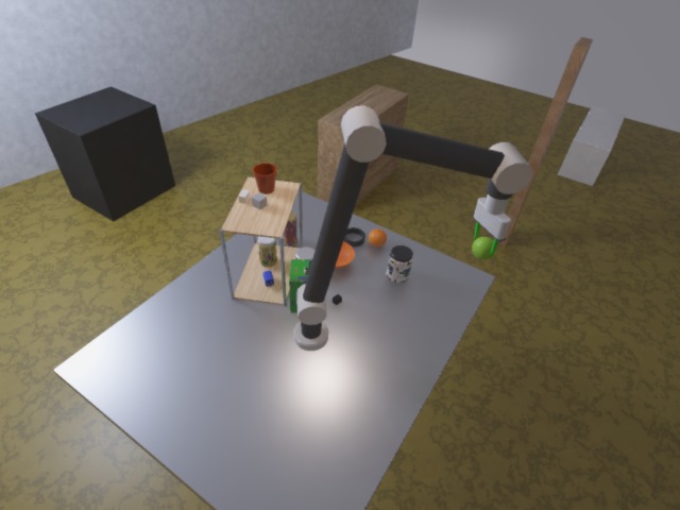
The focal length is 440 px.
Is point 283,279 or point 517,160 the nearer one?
point 517,160

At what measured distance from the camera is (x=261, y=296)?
1537mm

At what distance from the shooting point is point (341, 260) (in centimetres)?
169.6

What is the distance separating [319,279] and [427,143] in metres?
0.47

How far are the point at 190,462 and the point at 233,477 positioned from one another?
120 mm

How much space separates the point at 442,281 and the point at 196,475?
1.03 metres

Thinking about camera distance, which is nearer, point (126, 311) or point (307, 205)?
point (307, 205)

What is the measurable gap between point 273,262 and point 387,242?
476mm

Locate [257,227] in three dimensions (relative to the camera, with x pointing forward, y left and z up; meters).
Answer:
(1.336, 0.251, 0.083)

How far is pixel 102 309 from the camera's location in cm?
252.2

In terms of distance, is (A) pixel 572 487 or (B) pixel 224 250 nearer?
(B) pixel 224 250

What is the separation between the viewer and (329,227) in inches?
42.73

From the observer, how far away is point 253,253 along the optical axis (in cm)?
169.6

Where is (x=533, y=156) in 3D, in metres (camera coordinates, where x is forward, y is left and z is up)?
(2.623, -1.161, 0.588)

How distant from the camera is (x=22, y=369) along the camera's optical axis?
2.22 m

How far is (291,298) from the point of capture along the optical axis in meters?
1.45

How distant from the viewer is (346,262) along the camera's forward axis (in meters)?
1.68
